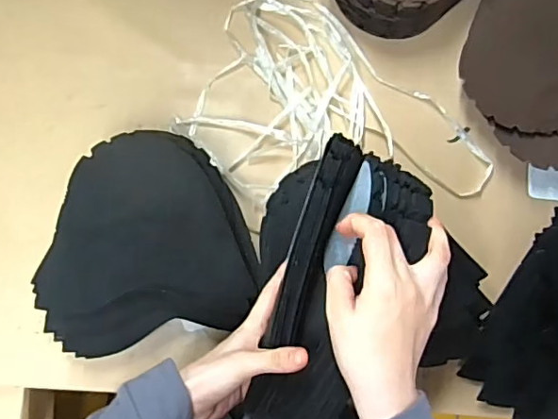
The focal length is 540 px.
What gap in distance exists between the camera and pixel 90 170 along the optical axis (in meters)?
0.622

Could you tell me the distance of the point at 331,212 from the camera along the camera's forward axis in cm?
43.0

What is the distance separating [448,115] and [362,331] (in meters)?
0.453

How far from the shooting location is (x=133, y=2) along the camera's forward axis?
2.476 feet

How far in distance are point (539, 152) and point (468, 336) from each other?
257mm

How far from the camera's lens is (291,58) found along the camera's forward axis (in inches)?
28.95

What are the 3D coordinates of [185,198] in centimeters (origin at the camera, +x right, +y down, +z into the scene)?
(-10.7, -1.2, 62.5)

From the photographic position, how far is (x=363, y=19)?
0.708 metres

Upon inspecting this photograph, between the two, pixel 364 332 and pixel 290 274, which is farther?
pixel 290 274

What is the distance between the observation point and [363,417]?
38.2 centimetres

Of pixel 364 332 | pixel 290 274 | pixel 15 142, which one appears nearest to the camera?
pixel 364 332

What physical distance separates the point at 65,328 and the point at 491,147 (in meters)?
0.596

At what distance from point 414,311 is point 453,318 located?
24.3 cm

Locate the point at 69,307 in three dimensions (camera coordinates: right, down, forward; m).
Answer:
(-0.242, 0.113, 0.629)

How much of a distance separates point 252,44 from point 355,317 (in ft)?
1.554

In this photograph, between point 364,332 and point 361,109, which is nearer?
point 364,332

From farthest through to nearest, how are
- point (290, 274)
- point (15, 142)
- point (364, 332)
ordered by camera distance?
point (15, 142) > point (290, 274) > point (364, 332)

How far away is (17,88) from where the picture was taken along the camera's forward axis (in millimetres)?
737

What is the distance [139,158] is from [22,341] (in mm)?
284

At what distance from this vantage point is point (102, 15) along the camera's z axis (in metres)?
0.754

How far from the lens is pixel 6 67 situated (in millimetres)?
740

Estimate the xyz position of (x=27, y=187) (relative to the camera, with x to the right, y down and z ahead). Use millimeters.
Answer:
(-330, -29, 720)
